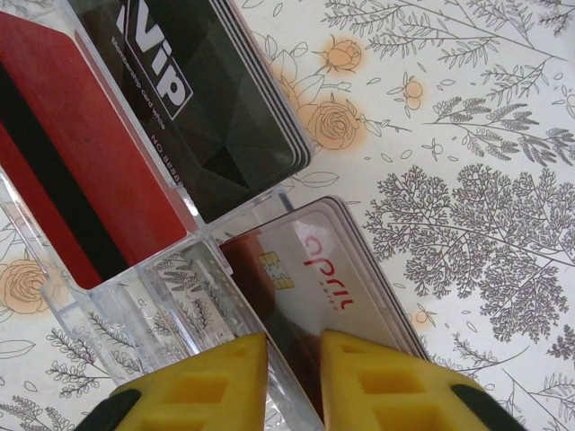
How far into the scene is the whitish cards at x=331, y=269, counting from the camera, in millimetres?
About 80mm from the camera.
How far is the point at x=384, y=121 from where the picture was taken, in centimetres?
The point at x=384, y=121 sits about 19.7cm away.
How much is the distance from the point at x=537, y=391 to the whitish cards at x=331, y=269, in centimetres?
Looks like 21.7cm.
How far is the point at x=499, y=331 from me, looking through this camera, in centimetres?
20.9cm or so.
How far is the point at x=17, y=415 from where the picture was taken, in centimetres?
Roughly 16.7cm.
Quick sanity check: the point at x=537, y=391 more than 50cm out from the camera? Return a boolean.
false
